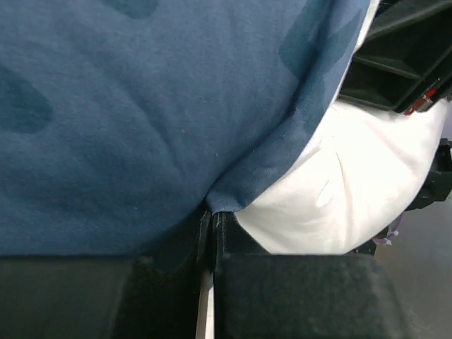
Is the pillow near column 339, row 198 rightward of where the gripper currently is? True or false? True
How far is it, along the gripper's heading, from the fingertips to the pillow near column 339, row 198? Roughly 17mm
